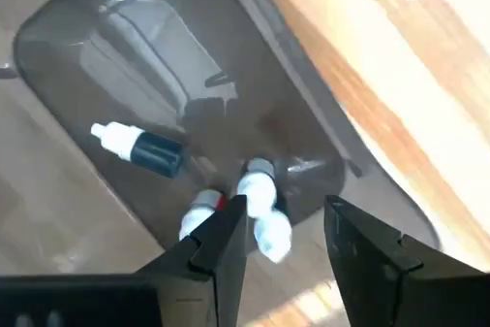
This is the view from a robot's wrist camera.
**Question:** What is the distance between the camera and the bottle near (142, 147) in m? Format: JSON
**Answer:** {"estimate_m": 0.16}

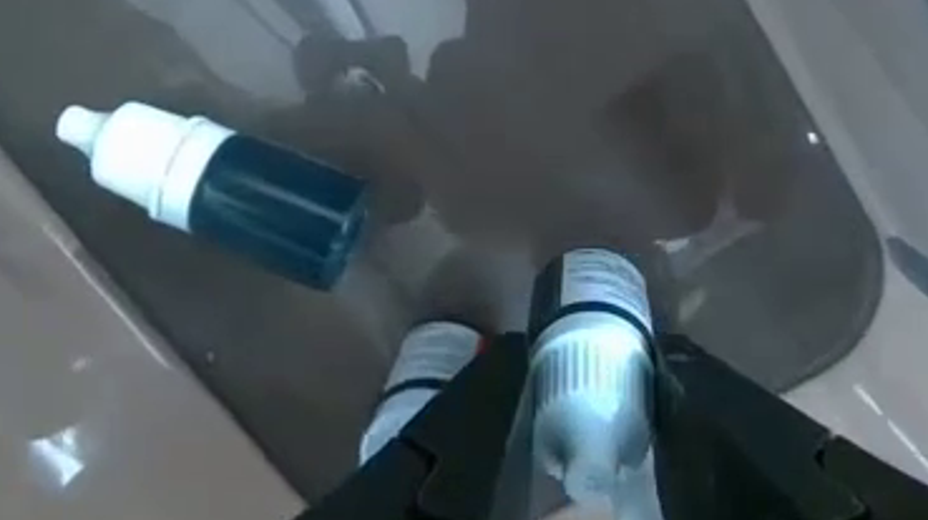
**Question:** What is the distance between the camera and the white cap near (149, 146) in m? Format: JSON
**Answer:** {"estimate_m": 0.12}

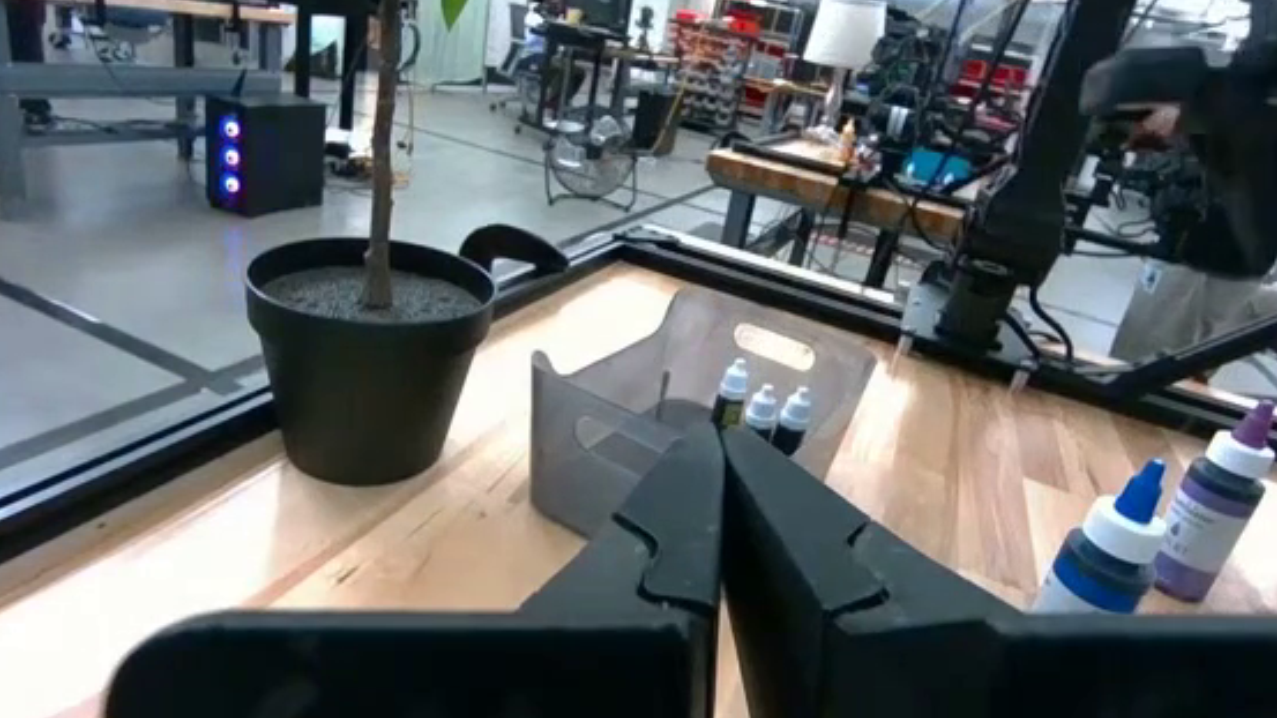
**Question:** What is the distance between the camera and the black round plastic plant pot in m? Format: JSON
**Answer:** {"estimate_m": 0.34}

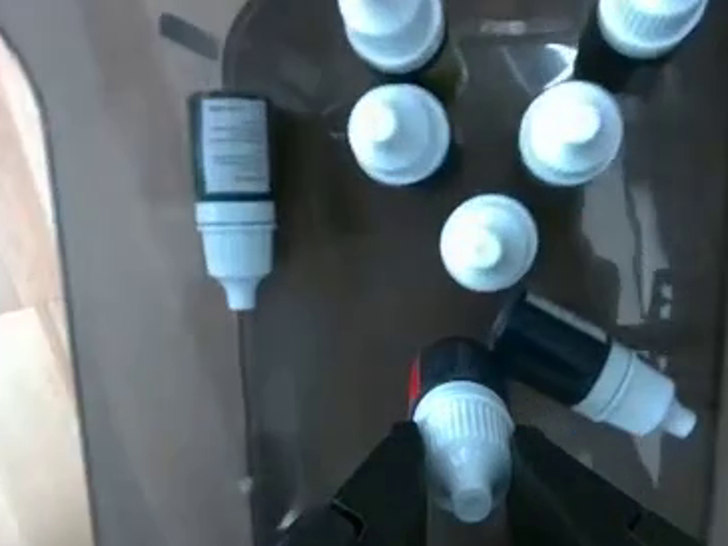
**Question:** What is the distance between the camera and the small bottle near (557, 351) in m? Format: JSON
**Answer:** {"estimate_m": 0.14}

